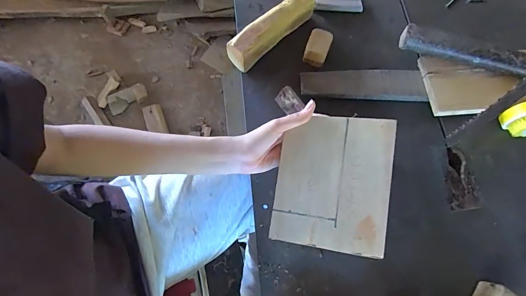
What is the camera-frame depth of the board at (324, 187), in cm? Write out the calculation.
Opposite edges: (340, 116), (326, 250)
Actual size parallel to the image plane ≈ 17.6 cm
Size in pixels = √((340 − 326)² + (250 − 116)²) = 135 px
Focal length ≈ 310 px
Distance from the camera = focal length × actual size / size in pixels = 310 × 17.6 / 135 = 40.4 cm
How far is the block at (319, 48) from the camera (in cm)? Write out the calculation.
Opposite edges: (324, 30), (311, 65)
Actual size parallel to the image plane ≈ 6.4 cm
Size in pixels = √((324 − 311)² + (65 − 30)²) = 37 px
Distance from the camera = focal length × actual size / size in pixels = 310 × 6.4 / 37 = 53.6 cm
